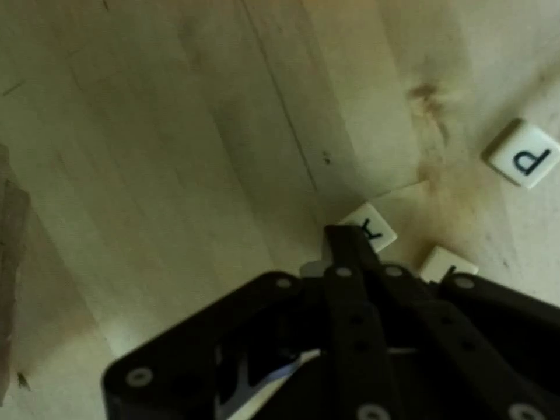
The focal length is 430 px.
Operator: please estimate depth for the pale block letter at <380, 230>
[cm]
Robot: That's 16.9cm.
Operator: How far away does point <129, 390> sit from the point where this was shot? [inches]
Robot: 3.2in or so.
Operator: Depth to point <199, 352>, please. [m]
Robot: I'd say 0.092m.
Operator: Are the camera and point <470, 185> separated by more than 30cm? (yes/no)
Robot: No
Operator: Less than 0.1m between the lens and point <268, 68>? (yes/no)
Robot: No
